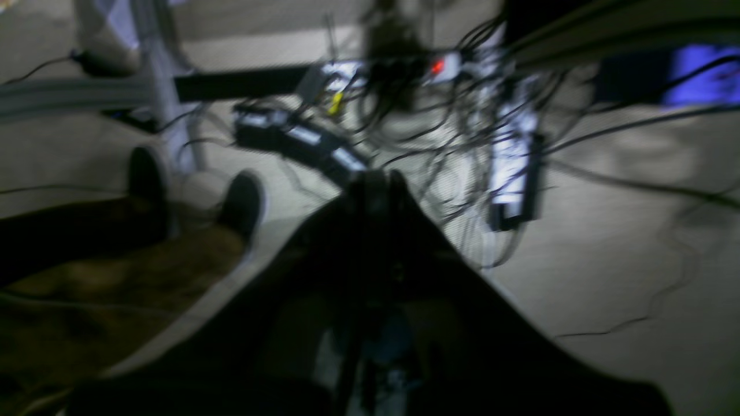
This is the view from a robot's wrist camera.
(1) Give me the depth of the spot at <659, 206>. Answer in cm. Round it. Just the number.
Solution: 63
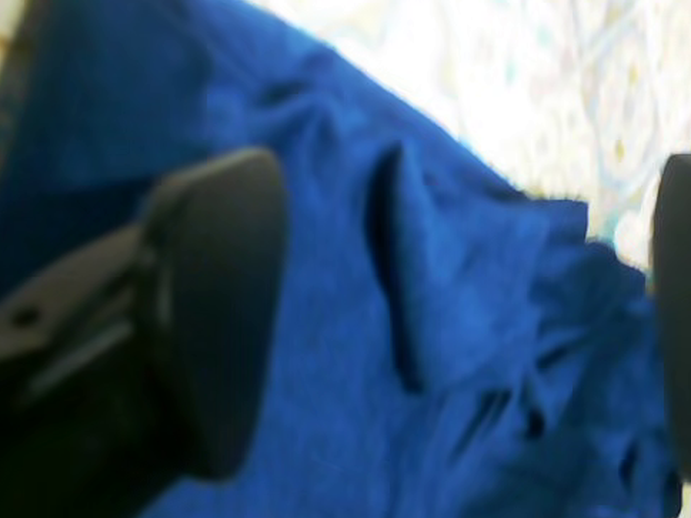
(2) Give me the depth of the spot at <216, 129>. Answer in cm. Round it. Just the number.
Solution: 19
